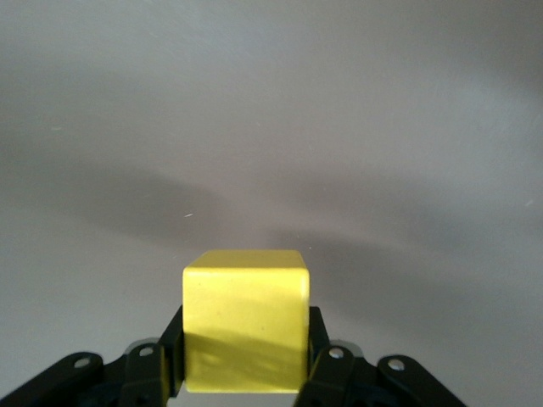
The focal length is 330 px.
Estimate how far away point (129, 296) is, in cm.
31.8
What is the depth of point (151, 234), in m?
0.30
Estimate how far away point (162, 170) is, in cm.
27.8
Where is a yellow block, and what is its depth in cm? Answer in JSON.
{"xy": [246, 297], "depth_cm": 13.9}
